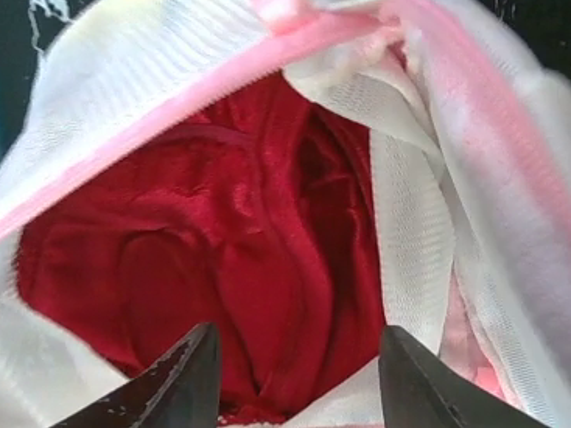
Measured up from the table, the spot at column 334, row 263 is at 27 millimetres.
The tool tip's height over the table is 109 millimetres.
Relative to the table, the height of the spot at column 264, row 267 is 35 millimetres.
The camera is 239 millimetres above the table.
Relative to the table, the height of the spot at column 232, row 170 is 35 millimetres.
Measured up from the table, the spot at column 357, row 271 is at 24 millimetres.
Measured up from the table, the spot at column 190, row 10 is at 117 millimetres.
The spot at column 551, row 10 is 0 millimetres above the table.
